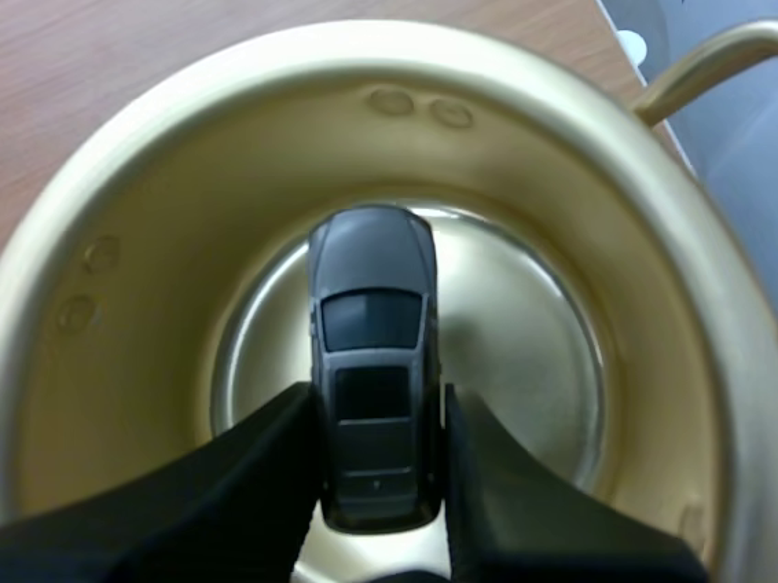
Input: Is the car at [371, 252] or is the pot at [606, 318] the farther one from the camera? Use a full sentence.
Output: As for the car at [371, 252] and the pot at [606, 318], the farther away is the pot.
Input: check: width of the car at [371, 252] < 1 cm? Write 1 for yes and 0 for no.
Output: 0
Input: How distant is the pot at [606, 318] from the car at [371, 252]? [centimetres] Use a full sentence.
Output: The actual distance between the car at [371, 252] and the pot at [606, 318] is close to 7.3 cm.
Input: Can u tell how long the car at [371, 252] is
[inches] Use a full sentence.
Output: At full length, the car at [371, 252] measures close to 2.6 in.
